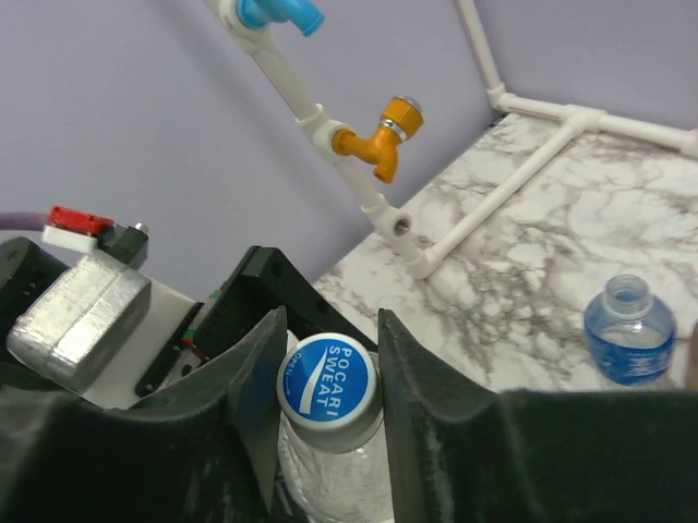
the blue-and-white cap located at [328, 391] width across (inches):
1.0
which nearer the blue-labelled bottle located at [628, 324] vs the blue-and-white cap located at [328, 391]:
blue-and-white cap
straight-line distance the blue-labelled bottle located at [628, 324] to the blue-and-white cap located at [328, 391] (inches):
11.5
